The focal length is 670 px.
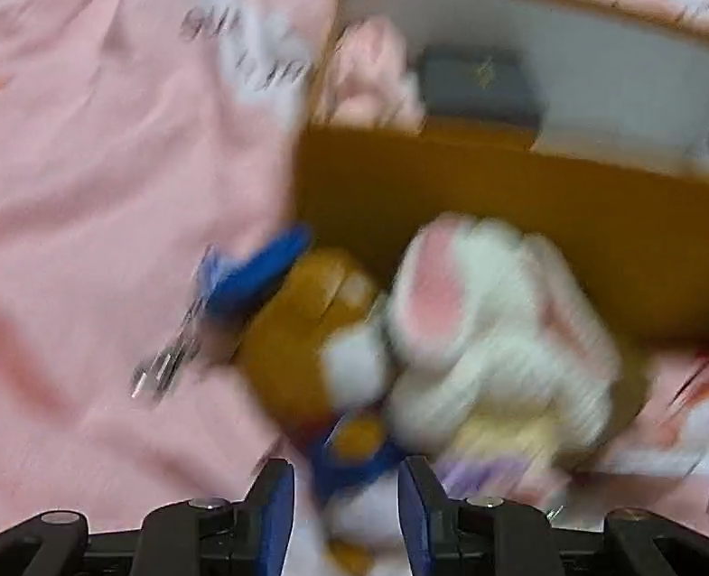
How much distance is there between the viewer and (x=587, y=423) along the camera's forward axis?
244mm

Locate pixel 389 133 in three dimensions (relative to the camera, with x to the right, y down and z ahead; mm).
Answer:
(14, -61, 262)

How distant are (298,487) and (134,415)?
6.8 centimetres

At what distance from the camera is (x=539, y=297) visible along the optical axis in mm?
265

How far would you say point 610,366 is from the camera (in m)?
0.26

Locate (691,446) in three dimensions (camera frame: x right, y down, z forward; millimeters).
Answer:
(163, 75, 291)

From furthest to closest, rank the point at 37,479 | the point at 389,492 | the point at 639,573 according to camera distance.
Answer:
the point at 389,492 → the point at 37,479 → the point at 639,573

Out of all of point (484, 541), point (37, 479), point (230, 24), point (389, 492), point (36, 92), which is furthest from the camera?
point (230, 24)

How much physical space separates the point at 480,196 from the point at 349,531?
147 mm

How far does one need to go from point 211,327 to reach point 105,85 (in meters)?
0.19

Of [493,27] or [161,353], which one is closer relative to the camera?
[161,353]

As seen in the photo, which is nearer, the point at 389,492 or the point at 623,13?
the point at 389,492

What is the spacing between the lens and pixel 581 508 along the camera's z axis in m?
0.27

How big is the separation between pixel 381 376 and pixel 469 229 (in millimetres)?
80

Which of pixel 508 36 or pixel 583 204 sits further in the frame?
pixel 508 36

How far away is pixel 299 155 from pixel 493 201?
0.08 metres

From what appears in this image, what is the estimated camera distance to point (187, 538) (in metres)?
0.09

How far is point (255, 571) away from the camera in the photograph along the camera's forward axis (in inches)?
3.72

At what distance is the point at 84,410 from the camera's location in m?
0.21

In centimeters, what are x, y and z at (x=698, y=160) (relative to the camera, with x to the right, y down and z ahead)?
(27.3, -10.4, 48.0)

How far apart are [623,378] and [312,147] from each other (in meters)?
0.17

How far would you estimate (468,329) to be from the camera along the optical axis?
24.0 cm

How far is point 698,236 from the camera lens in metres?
0.29
